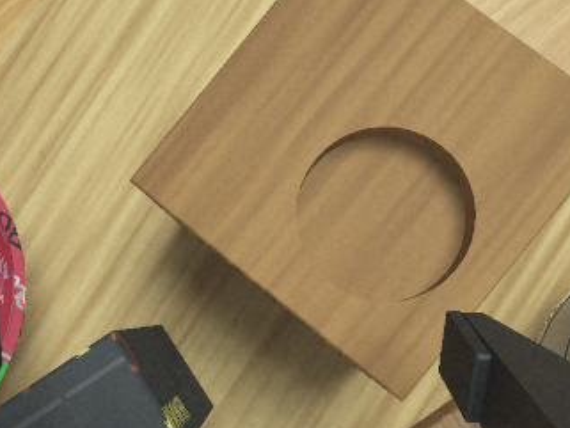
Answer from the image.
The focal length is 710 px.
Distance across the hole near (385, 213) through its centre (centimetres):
3.7
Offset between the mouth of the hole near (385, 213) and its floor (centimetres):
0.8
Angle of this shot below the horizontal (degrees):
82
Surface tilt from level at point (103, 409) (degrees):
0
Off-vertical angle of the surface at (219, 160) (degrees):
90
